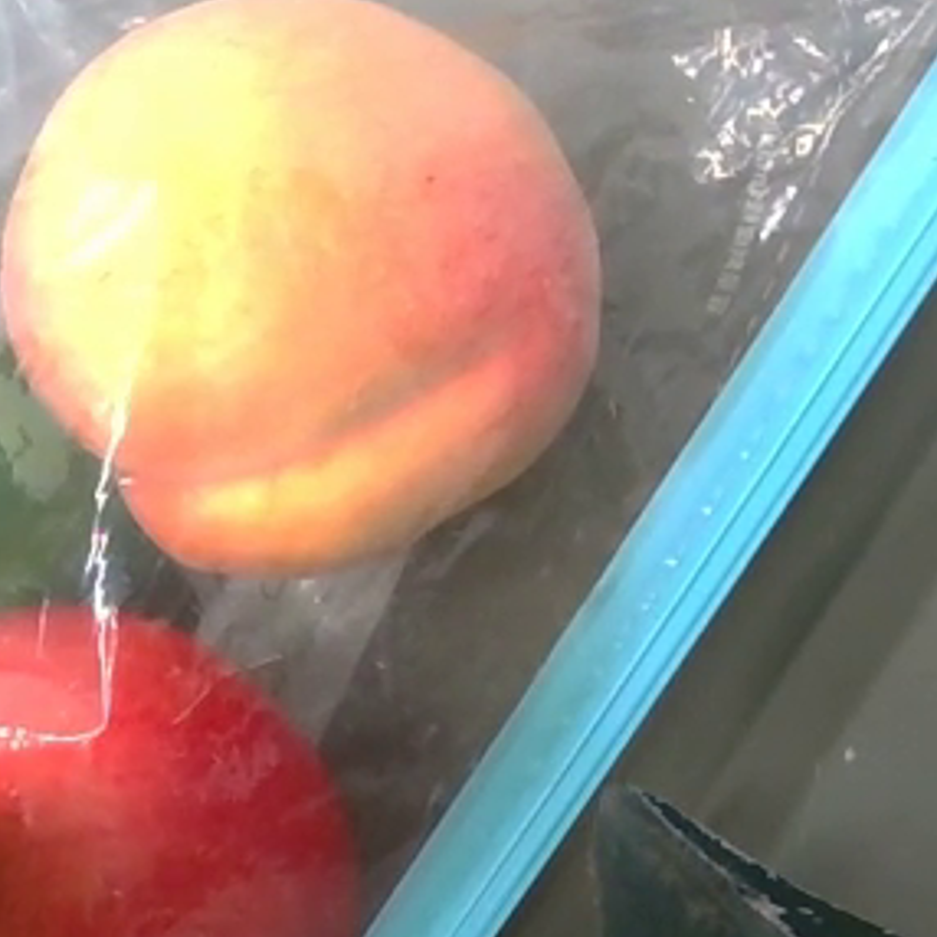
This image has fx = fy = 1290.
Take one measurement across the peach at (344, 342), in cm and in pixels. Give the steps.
Physical size ≈ 7.4 cm
Endpoints: (144, 27), (453, 514)
Apparent size = sqrt((453 - 144)^2 + (514 - 27)^2) = 577 px
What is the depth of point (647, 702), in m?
0.16
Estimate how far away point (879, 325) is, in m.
0.15
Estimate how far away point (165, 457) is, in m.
0.16
